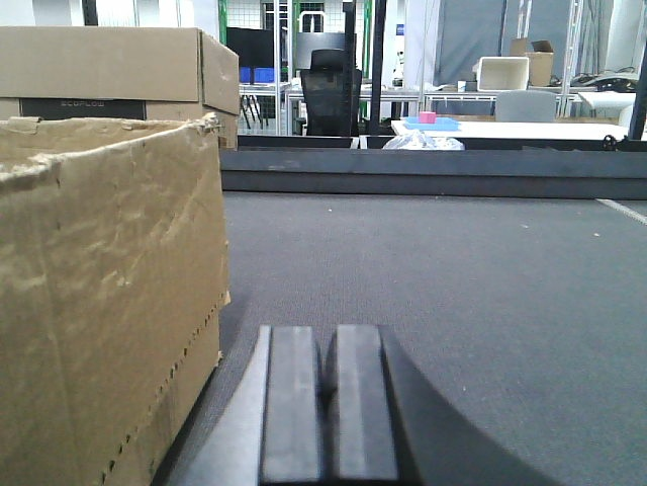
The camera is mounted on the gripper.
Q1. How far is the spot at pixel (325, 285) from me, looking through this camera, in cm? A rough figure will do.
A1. It's roughly 56cm from the lens.

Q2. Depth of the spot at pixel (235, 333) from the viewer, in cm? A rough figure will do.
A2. Maybe 53cm.

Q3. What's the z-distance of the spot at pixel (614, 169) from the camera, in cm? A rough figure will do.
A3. About 96cm from the camera.

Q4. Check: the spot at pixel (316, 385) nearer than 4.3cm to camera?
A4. No

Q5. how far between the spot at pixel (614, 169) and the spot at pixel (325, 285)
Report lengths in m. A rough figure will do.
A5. Looks like 0.70m.

